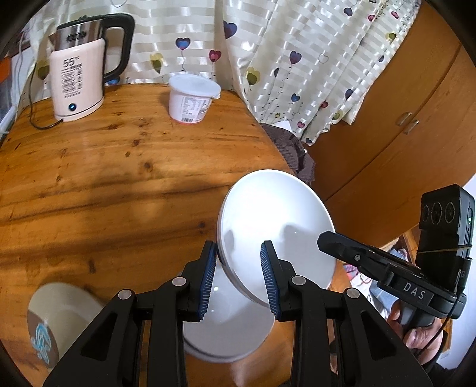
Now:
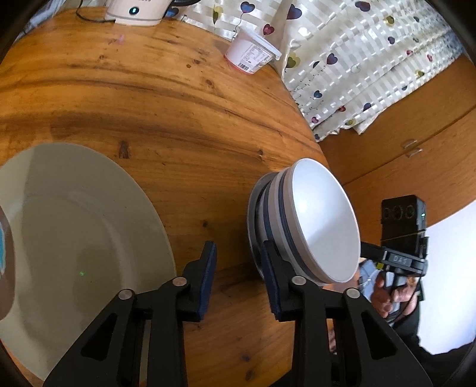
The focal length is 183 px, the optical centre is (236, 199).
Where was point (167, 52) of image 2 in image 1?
[108, 145]
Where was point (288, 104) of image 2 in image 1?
[247, 137]
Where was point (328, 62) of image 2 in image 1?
[292, 62]
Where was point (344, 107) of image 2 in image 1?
[325, 102]
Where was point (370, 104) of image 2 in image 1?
[352, 90]
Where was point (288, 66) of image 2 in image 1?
[251, 83]
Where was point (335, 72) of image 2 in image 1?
[304, 69]
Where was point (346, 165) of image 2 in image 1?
[346, 160]
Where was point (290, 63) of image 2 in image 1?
[252, 79]
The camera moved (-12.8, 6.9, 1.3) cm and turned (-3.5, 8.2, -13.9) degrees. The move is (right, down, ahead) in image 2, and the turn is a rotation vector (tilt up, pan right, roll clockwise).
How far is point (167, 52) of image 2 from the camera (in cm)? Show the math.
Match in image 1: (108, 145)
Lens distortion: too large to triangulate
Depth ≈ 21.6 cm
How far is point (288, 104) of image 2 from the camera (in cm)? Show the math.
Match in image 1: (247, 137)
Lens distortion: too large to triangulate
Depth ≈ 42.2 cm
